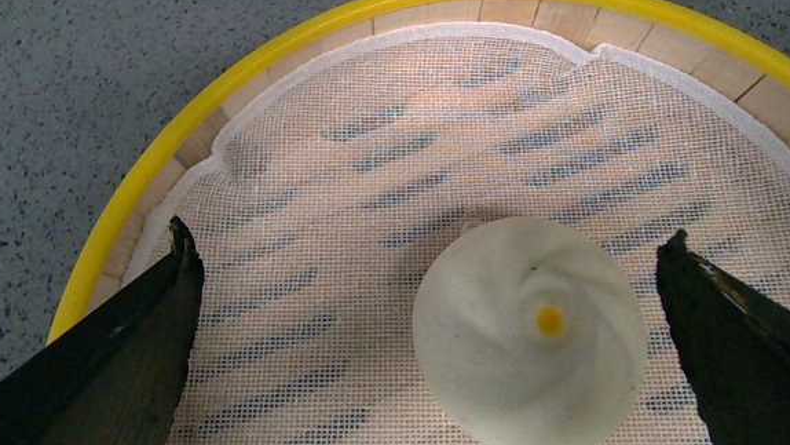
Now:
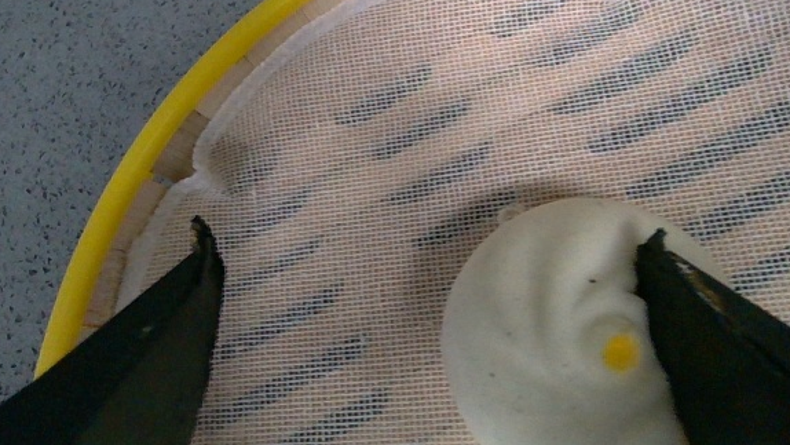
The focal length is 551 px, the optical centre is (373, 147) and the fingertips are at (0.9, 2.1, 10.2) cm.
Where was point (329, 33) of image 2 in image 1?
[341, 65]
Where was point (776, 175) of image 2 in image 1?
[665, 217]
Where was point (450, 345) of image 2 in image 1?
[421, 317]
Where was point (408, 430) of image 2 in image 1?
[370, 396]
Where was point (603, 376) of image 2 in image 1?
[537, 336]
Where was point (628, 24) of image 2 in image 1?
[570, 95]
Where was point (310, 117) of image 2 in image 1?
[314, 132]
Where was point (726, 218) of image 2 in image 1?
[627, 240]
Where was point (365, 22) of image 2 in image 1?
[370, 61]
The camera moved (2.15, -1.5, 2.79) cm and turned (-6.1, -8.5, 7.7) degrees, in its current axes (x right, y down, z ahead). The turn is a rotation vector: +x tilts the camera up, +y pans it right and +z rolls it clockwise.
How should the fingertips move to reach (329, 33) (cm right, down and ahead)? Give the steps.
In image 1: (341, 65)
Lens distortion: small
With the camera's turn undone = (341, 65) rotated by (6.1, 8.5, -7.7) degrees = (408, 3)
Parallax in x = 408 - 329 = 79 px
Pixels from centre = 408 - 373 = 35 px
Depth = (focal length · move right - pixels from centre · move ahead) / parallax = (551 · 2.15 - 35 · 2.79) / 79 = (1184.65 - 97.65) / 79 = 1087 / 79 = 13.8 cm
Right of the camera = (x - centre x) · depth / focal length = (329 - 373) · 13.8 / 551 = -1.1 cm
Down from the camera = (y - centre y) · depth / focal length = (33 - 147) · 13.8 / 551 = -2.9 cm
Offset = (right, down, depth) - fingertips = (-1.1, -2.9, 13.8) - (0.9, 2.1, 10.2) = (-2.0, -5.0, 3.6) cm
Is that point where the fingertips would close? no
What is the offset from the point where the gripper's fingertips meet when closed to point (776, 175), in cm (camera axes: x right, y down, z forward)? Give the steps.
In image 1: (665, 217)
Lens distortion: small
With the camera's turn undone = (665, 217) rotated by (6.1, 8.5, -7.7) degrees = (781, 113)
Parallax in y = 113 - 175 = -62 px
Pixels from centre = 113 - 147 = -34 px
Depth = (focal length · move down - pixels from centre · move ahead) / parallax = (551 · (-1.5) - (-34) · 2.79) / (-62) = (-826.5 - (-94.86)) / (-62) = -731.64 / (-62) = 11.8 cm
Right of the camera = (x - centre x) · depth / focal length = (776 - 373) · 11.8 / 551 = 8.6 cm
Down from the camera = (y - centre y) · depth / focal length = (175 - 147) · 11.8 / 551 = 0.6 cm
Offset = (right, down, depth) - fingertips = (8.6, 0.6, 11.8) - (0.9, 2.1, 10.2) = (7.7, -1.5, 1.6) cm
Is that point where the fingertips would close? no
